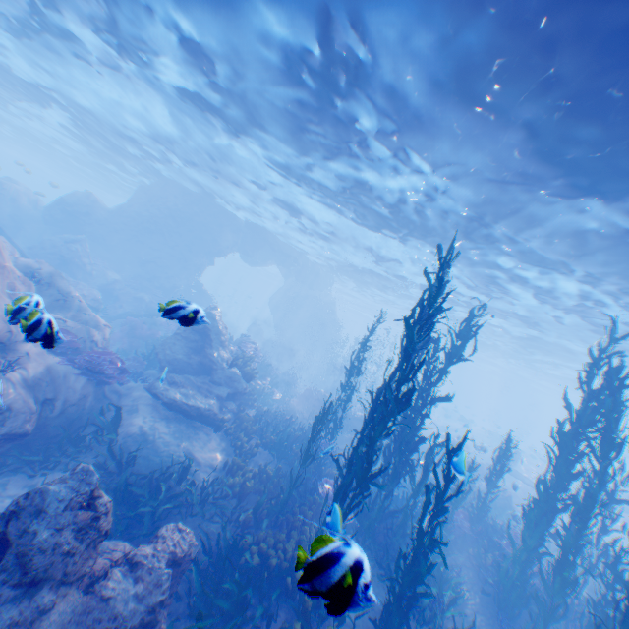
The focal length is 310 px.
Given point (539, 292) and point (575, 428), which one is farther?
point (539, 292)

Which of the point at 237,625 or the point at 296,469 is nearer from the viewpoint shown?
the point at 237,625

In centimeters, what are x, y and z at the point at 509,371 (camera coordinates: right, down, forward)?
(3505, 1015, 5650)

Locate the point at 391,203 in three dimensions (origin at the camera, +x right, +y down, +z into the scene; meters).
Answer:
(3.72, -5.33, 15.17)

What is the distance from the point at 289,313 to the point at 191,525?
31213 millimetres

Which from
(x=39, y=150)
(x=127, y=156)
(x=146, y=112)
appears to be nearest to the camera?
(x=146, y=112)

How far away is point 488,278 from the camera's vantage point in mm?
19000

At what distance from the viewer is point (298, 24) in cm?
806

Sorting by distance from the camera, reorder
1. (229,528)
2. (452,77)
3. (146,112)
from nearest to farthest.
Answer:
1. (452,77)
2. (229,528)
3. (146,112)

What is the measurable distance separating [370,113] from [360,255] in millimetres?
16055

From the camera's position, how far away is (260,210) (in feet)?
84.5

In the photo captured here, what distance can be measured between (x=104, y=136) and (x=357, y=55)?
24643 mm

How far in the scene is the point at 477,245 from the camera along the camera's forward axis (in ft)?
50.9

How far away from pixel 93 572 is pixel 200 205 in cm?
2836

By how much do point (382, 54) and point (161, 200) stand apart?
81.8ft

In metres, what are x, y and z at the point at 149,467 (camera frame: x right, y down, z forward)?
(-4.73, 4.39, 9.03)

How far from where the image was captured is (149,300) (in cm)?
2464

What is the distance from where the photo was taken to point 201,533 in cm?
804

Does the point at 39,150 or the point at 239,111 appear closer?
the point at 239,111

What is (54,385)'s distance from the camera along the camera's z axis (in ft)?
29.7

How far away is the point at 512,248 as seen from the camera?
14336 millimetres

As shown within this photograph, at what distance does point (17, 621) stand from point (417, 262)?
22.2 meters

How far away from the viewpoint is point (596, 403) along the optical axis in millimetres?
8281
